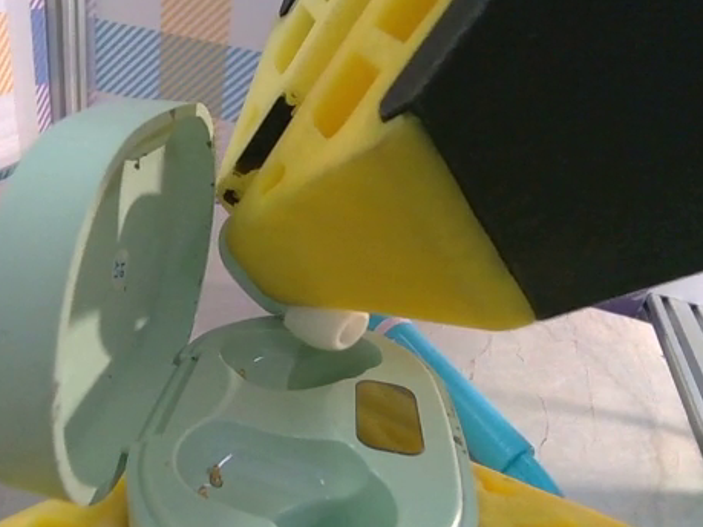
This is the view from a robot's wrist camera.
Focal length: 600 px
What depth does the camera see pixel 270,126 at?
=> 0.088 metres
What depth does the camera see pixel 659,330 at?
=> 0.634 metres
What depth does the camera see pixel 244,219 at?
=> 0.078 metres
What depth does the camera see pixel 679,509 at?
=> 0.407 metres
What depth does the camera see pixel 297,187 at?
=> 0.068 metres
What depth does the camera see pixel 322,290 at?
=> 0.081 metres
